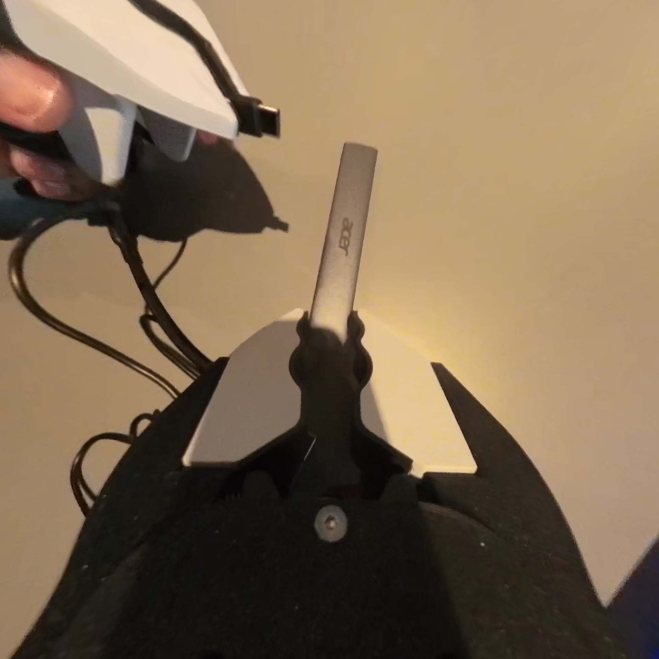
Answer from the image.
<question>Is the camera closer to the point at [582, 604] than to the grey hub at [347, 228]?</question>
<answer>Yes</answer>
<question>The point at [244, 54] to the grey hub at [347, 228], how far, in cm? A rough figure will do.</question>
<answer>About 16 cm</answer>
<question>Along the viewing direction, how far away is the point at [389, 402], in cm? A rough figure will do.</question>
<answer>About 8 cm</answer>
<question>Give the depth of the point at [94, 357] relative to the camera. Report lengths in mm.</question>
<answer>About 163 mm</answer>
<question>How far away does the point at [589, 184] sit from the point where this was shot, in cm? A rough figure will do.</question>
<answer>About 16 cm</answer>
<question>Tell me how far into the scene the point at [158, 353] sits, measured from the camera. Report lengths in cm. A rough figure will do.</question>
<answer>About 16 cm</answer>
